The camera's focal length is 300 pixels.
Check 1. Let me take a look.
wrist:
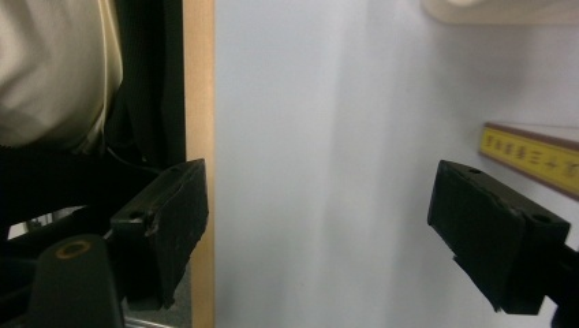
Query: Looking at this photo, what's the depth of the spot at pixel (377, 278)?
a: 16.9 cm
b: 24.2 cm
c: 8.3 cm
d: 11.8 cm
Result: b
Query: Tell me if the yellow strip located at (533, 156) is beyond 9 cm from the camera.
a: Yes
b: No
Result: a
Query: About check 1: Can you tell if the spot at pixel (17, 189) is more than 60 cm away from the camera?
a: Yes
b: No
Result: b
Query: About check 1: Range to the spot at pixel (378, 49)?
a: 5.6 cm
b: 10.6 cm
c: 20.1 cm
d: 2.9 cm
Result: c
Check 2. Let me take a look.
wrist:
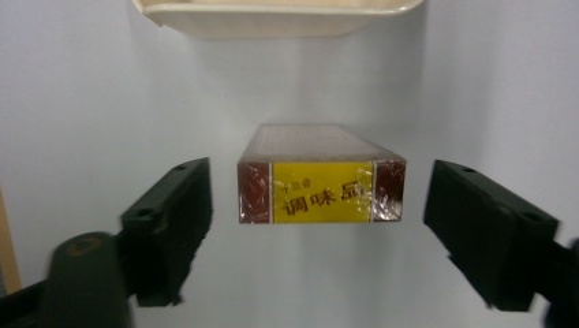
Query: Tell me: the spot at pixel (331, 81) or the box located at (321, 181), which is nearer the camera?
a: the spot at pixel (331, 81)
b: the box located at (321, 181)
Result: b
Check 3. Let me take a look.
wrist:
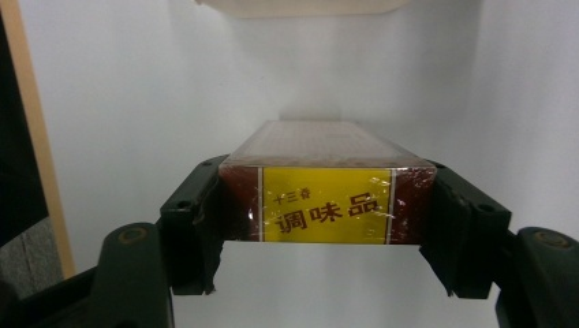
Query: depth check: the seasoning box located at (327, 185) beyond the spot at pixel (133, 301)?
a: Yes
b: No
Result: a
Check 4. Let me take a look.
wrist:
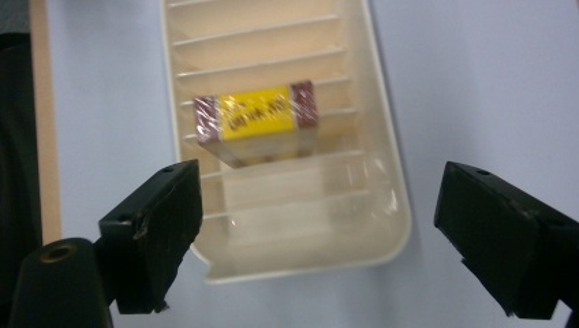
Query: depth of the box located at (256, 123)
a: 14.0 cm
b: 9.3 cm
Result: a
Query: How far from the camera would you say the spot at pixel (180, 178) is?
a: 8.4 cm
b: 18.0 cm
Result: a
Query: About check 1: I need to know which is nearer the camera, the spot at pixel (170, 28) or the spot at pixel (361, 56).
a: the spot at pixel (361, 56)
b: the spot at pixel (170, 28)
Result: a
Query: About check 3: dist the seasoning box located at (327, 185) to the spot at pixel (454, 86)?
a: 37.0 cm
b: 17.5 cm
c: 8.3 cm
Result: b
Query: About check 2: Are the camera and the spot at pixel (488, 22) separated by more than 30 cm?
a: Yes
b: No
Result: b
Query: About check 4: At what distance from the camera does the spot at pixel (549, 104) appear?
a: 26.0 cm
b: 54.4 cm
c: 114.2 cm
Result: a
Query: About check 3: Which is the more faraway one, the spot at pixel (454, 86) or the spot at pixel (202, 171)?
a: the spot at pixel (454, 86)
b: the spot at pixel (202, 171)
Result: a
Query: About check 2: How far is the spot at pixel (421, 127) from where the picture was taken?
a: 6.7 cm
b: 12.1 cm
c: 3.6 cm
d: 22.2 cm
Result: d
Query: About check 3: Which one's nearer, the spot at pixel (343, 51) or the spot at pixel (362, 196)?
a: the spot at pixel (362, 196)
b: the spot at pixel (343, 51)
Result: a
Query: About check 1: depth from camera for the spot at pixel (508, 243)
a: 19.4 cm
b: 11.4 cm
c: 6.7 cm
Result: c
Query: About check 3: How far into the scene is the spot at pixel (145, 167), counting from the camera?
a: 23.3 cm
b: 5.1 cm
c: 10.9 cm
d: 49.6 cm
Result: a
